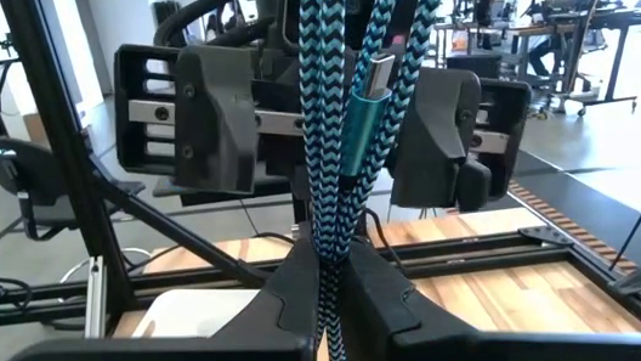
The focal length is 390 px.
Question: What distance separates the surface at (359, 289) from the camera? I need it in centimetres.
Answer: Around 7.8 centimetres.

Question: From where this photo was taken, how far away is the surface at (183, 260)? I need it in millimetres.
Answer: Around 701 millimetres.

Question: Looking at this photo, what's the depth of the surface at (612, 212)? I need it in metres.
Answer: Around 2.431 metres.

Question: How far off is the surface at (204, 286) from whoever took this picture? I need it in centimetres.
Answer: Around 63.9 centimetres.

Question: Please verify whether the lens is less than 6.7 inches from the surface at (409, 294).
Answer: Yes.

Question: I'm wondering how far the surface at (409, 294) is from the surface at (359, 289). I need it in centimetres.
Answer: Around 1.0 centimetres.

